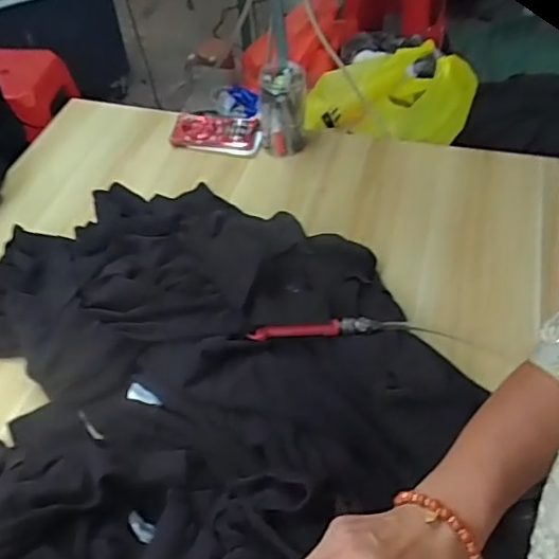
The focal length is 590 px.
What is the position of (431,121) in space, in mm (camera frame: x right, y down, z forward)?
(258, -269, 1004)

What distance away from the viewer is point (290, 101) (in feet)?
3.099

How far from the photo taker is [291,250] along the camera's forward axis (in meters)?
0.790

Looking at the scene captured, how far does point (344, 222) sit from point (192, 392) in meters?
0.362

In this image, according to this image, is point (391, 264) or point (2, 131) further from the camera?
point (2, 131)

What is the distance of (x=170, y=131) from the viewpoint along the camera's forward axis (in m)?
1.083

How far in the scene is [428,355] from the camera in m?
0.709

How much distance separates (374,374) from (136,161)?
2.068ft

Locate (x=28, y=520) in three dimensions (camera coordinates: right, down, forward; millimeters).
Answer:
(-245, 235, 575)

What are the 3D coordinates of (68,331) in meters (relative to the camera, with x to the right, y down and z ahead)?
(-0.279, 0.069, 0.780)

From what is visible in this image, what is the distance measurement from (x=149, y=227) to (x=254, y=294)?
0.216 meters

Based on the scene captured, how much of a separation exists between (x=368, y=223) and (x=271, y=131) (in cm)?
24.9

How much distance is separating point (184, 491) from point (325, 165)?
1.921 feet

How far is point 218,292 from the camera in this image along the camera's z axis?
75.5 centimetres

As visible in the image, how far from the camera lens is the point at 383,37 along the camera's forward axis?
4.162 feet

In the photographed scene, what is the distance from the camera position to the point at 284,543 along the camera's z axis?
1.892 feet

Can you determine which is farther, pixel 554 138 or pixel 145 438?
pixel 554 138

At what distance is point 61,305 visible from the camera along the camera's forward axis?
805mm

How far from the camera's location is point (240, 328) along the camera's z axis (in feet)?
2.372

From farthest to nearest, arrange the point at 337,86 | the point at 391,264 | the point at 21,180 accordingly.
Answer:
the point at 337,86 > the point at 21,180 > the point at 391,264

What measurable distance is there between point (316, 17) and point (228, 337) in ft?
2.728

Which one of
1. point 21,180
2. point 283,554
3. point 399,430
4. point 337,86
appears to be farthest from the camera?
point 337,86

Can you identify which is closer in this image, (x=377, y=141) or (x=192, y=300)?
(x=192, y=300)
